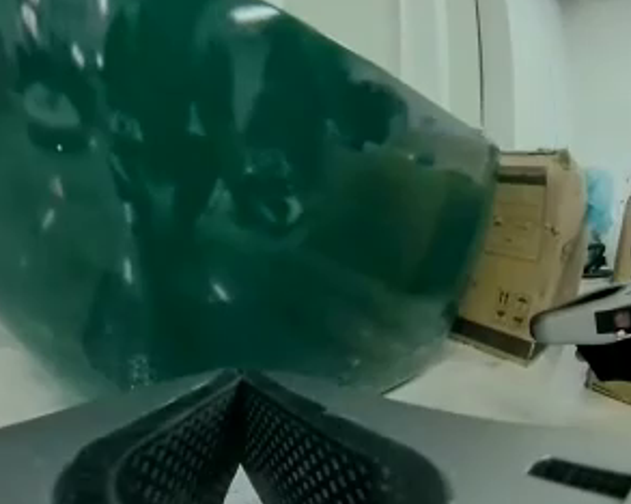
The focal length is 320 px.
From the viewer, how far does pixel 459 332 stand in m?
0.98

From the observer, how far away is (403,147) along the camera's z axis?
420mm

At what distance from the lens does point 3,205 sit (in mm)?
200

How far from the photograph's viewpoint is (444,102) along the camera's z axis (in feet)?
4.76

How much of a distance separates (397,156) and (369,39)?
1301 mm

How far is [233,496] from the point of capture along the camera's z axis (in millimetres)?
373

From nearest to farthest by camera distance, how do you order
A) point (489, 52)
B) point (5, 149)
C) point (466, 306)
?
1. point (5, 149)
2. point (466, 306)
3. point (489, 52)

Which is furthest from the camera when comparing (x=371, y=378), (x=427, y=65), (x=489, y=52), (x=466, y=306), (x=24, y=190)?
(x=489, y=52)

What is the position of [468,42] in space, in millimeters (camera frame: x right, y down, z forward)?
(1084, -1333, 1881)

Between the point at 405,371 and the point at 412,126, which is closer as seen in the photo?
the point at 412,126

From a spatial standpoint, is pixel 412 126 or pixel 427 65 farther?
pixel 427 65

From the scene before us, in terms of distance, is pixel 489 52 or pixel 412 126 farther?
pixel 489 52

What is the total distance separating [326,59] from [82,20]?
0.23 m

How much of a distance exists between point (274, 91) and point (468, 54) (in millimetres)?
2245

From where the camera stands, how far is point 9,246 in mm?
220

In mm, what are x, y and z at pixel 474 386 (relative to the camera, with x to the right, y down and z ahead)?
(373, 311, 735)

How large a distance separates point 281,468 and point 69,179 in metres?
0.25

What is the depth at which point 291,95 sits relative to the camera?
0.943 ft

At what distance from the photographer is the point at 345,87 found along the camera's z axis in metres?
0.33

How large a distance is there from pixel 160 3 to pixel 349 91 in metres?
0.21

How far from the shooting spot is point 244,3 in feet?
0.74

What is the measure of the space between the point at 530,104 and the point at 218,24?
2587mm

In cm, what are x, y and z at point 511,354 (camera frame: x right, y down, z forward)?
(54.0, 28.4, 86.3)
